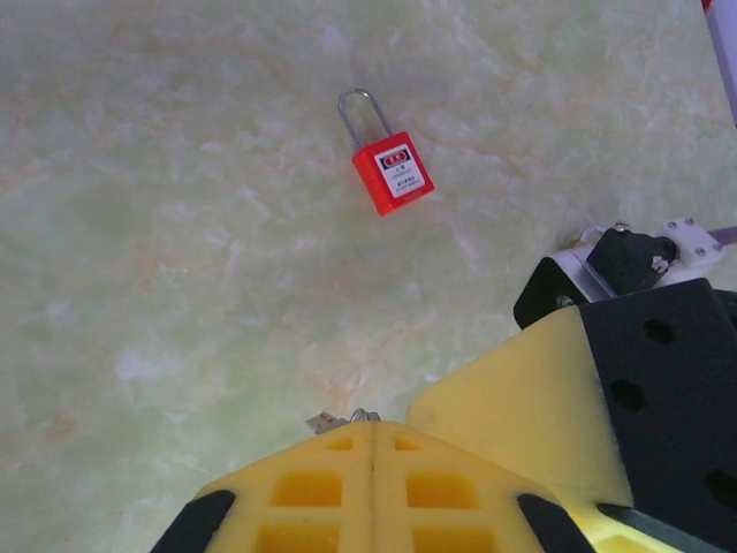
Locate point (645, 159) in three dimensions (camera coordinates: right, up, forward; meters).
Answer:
(0.267, 0.112, 0.433)

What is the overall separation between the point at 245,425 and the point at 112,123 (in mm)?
189

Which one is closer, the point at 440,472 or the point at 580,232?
the point at 440,472

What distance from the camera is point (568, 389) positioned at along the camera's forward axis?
0.076 metres

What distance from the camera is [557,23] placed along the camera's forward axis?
0.411 meters

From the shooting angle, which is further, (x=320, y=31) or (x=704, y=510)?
(x=320, y=31)

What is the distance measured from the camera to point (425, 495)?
7.3 cm

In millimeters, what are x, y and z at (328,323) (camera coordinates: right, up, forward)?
(-25, -30, 288)

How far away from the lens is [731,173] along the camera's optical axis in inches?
19.16

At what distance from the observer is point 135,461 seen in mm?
237

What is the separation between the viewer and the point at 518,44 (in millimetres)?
388

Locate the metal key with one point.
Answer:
(333,422)

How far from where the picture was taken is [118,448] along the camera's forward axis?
0.235 metres

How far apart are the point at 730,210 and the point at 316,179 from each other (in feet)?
1.495

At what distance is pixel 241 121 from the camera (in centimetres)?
28.4

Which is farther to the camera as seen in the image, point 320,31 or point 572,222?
point 572,222

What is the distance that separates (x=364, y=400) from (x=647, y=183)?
0.347 metres

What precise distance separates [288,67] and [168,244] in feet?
0.470
